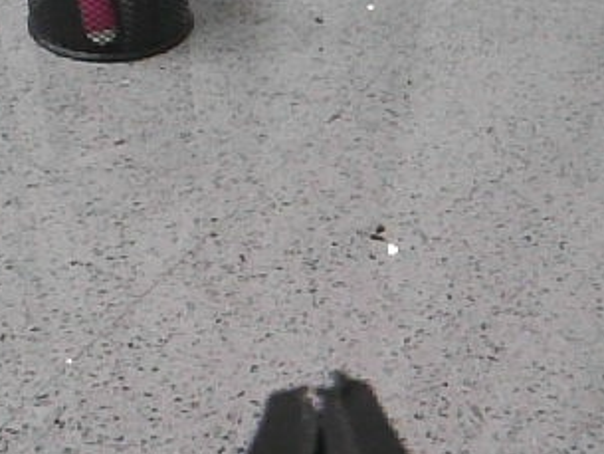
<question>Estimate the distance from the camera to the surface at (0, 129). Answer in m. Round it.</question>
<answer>0.43 metres</answer>
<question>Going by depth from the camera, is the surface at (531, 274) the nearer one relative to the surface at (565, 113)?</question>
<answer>Yep</answer>
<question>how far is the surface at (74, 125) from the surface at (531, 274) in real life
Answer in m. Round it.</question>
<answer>0.21 metres</answer>
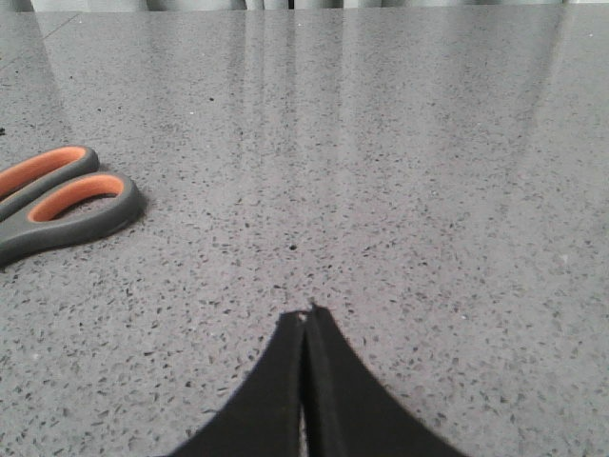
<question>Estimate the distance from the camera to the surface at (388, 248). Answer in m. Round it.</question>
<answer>0.21 metres</answer>
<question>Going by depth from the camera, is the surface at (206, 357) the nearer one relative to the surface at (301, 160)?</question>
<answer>Yep</answer>
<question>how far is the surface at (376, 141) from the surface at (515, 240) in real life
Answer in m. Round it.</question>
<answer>0.11 metres</answer>
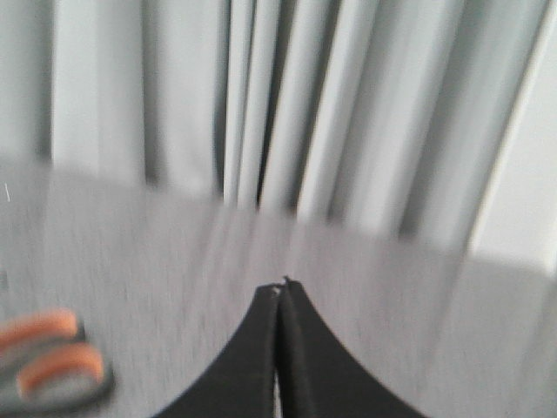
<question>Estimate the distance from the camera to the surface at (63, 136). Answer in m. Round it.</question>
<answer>0.61 metres</answer>
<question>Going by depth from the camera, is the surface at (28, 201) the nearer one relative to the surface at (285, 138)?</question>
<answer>Yep</answer>
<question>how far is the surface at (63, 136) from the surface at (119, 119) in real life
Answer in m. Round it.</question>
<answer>0.09 metres</answer>
